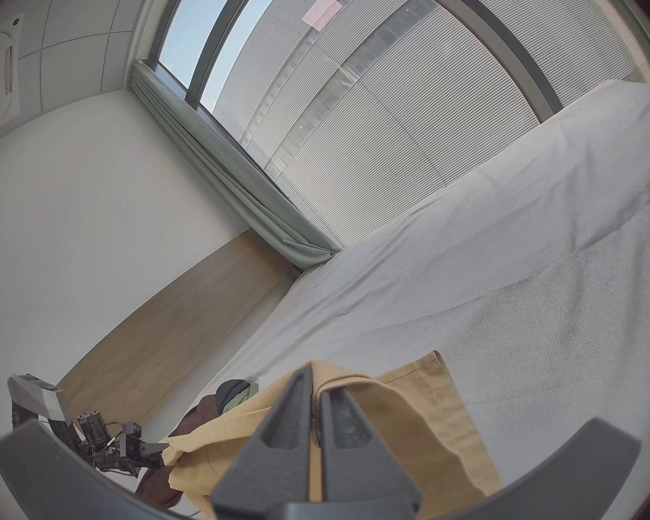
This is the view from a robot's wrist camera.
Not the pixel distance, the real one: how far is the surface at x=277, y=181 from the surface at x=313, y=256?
53.7 centimeters

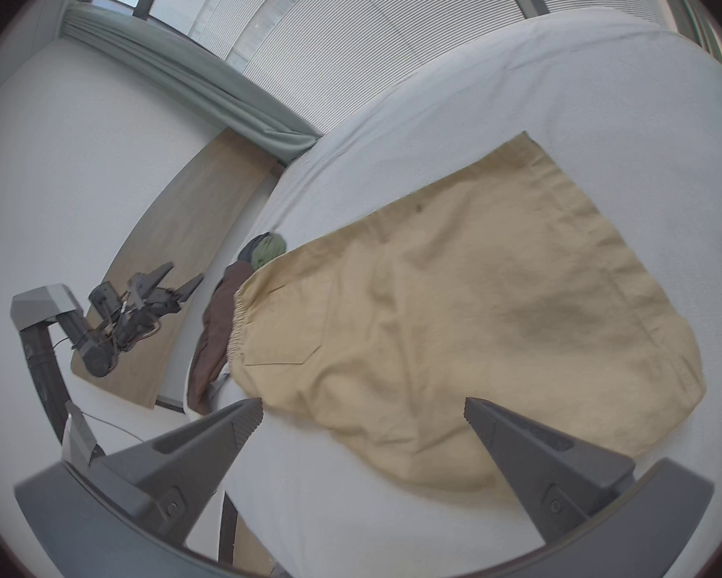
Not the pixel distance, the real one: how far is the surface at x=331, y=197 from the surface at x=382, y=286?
32.0 centimeters

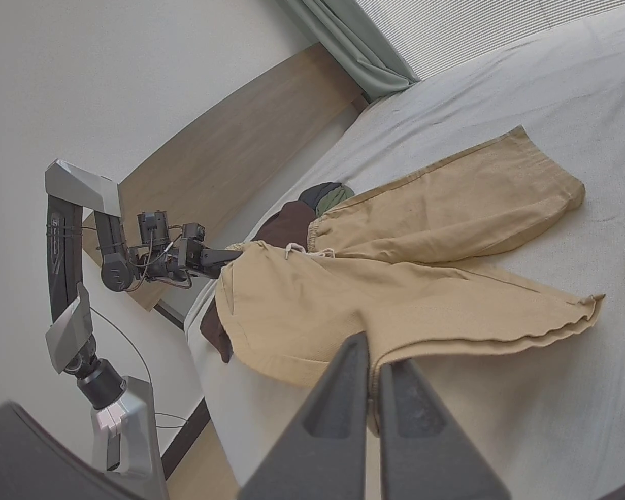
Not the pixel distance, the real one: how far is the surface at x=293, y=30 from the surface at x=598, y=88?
146.6 centimeters

